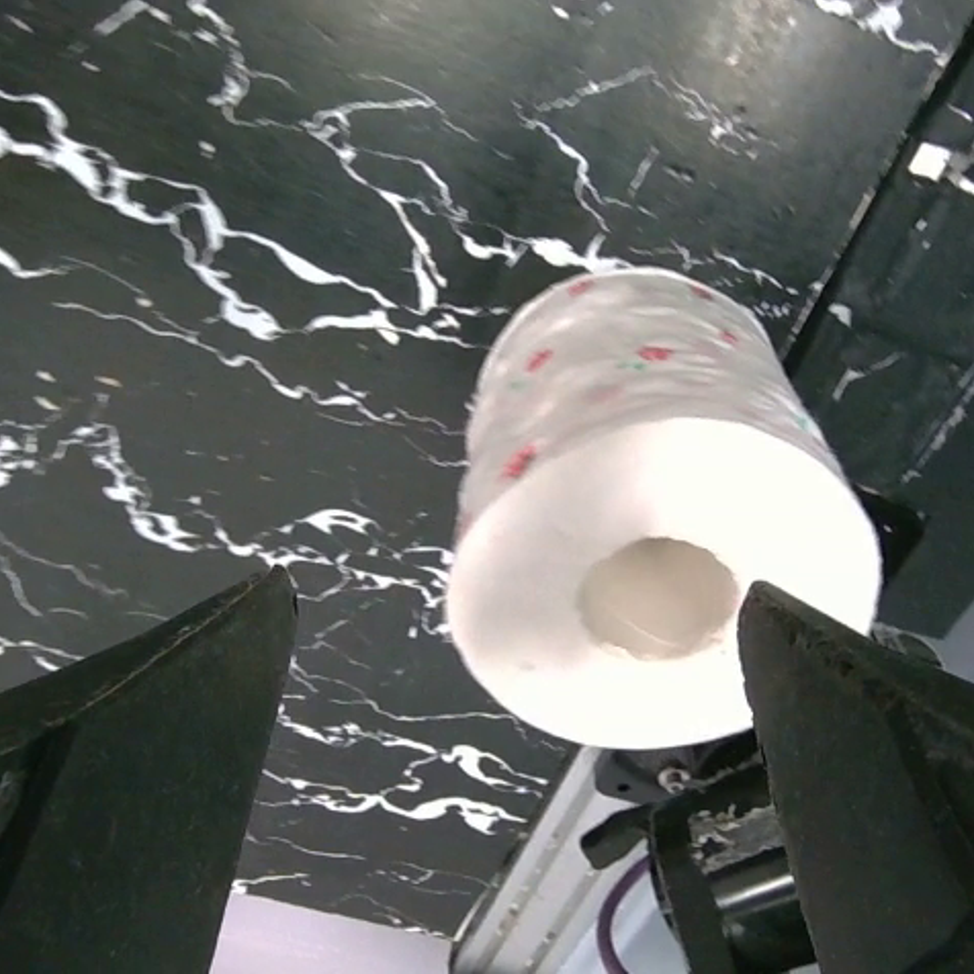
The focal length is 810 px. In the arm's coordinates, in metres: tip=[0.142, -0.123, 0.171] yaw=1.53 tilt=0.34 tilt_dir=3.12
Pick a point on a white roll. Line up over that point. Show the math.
White roll: pixel (651, 471)
Where the gripper would land: (516, 459)
Offset right in the image ≈ 0.031 m
Offset up in the image ≈ 0.003 m
Image right, in the arm's axes = (cos(yaw), sin(yaw)) = (cos(1.53), sin(1.53)) = (0.041, 0.999)
Image up, in the arm's axes = (-sin(yaw), cos(yaw)) = (-0.999, 0.041)
Move = offset right * image right + offset up * image up = 0.031 * (0.041, 0.999) + 0.003 * (-0.999, 0.041) = (-0.002, 0.031) m
Target = tip + move = (0.142, -0.123) + (-0.002, 0.031) = (0.140, -0.092) m
Distance to move = sqrt((-0.002)^2 + 0.031^2) = 0.031 m
Already lined up (within 0.02 m)? 0.031 >= 0.02, so no
